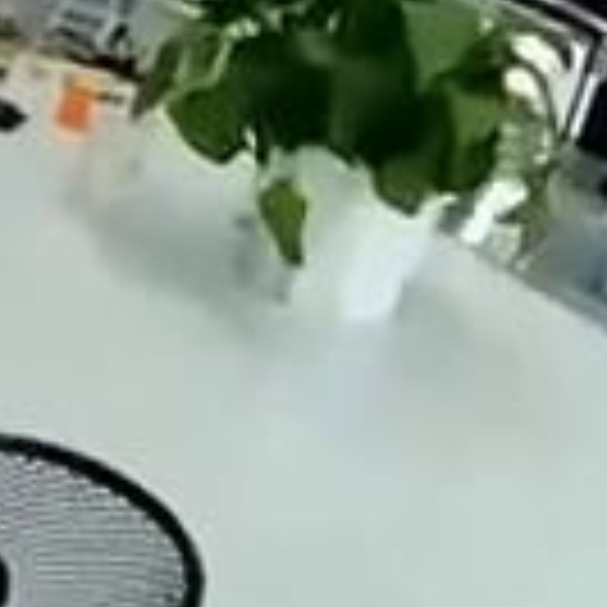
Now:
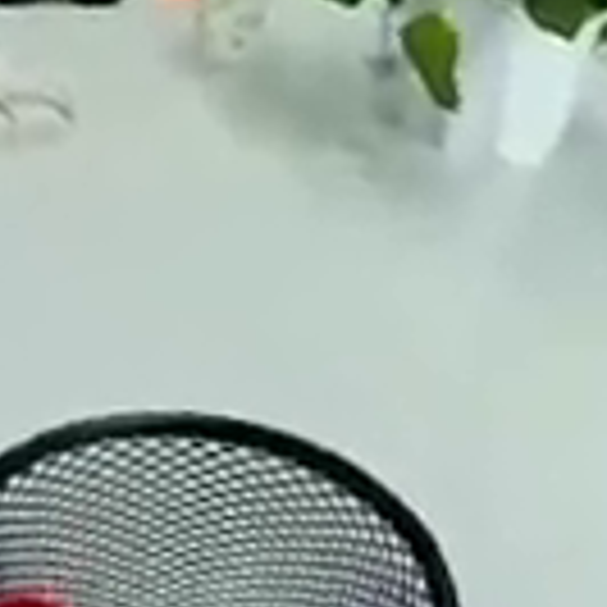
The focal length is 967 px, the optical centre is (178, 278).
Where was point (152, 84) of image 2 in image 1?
[37, 209]
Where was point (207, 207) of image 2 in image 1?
[70, 323]
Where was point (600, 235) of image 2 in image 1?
[418, 391]
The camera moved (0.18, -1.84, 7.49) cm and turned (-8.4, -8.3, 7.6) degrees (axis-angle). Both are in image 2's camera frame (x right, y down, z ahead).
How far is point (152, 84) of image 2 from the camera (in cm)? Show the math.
Same point in image 1: (37, 209)
Lens distortion: small
Without the rotation = (37, 209) rotated by (8.4, 8.3, -7.6) degrees = (159, 76)
Shift in y = 76 - 84 = -8 px, too small to triangulate
Estimated depth ≈ 75.8 cm
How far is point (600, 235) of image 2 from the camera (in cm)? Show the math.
Same point in image 1: (418, 391)
Lens distortion: too large to triangulate
Estimated depth ≈ 59.9 cm
